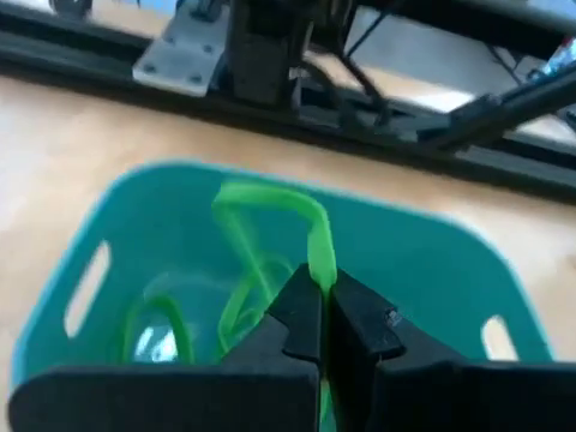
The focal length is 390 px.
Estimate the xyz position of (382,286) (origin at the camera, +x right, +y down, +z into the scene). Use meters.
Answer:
(0.045, 0.033, 0.185)

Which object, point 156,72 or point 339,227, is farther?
point 156,72

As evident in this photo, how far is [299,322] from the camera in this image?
7.1 centimetres

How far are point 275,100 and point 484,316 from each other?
0.617 ft

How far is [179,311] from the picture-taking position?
0.534ft

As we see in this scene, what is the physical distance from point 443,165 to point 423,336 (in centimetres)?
25.4

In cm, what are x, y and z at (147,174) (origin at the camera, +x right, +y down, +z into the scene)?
(-5.2, -1.5, 14.2)

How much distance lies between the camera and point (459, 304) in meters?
0.166

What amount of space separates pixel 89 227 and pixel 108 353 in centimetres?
5.1

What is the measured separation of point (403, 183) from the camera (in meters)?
0.284

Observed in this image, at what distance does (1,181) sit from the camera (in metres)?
0.196

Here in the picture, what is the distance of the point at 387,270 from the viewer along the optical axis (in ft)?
0.588

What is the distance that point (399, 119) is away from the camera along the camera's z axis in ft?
0.953

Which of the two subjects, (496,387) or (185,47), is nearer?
(496,387)

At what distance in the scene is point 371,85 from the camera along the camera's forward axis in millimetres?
280

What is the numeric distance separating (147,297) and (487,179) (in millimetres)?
264

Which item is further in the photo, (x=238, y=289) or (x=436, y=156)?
(x=436, y=156)

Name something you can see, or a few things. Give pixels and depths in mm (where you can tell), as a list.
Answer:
- green band (277, 231)
- teal basket (436, 259): 169 mm
